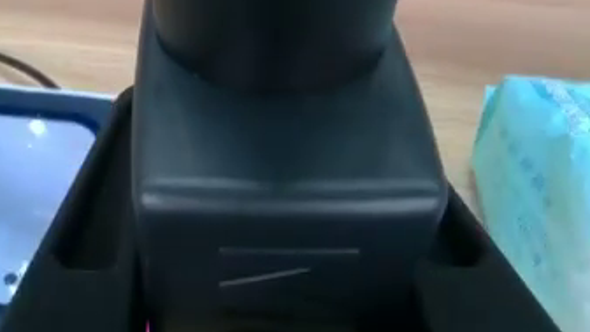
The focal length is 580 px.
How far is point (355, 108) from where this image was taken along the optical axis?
0.077 metres

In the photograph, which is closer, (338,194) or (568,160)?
(338,194)

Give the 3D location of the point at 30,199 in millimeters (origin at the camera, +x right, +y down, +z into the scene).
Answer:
(-89, 12, 185)

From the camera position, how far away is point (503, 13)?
1.396 ft

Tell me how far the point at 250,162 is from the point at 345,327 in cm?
3.1

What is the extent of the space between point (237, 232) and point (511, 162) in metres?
0.209

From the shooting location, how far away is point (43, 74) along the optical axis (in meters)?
0.326

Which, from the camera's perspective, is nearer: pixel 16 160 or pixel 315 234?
pixel 315 234

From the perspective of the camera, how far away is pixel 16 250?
0.172m

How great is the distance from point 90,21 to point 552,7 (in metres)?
0.331

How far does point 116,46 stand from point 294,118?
0.317 meters

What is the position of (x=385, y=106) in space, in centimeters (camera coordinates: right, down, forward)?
(1.2, -0.8, 7.8)

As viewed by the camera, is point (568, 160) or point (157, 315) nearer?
point (157, 315)

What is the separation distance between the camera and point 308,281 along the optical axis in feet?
0.254

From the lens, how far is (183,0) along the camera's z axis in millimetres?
69

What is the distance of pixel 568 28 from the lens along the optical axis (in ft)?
1.379

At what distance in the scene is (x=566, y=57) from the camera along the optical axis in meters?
0.400

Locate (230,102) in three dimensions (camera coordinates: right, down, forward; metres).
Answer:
(-0.009, -0.008, 0.075)

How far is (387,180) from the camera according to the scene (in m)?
0.071
